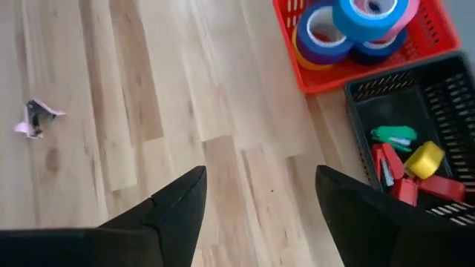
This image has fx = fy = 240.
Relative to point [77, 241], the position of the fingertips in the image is higher.
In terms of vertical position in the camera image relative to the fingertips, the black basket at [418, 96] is further up.
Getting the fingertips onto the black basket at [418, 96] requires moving 7 in to the right, 0 in up and 7 in forward.
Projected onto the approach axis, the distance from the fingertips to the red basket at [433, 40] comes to 6 in.
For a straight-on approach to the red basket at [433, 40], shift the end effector 7 in to the right and 2 in up.
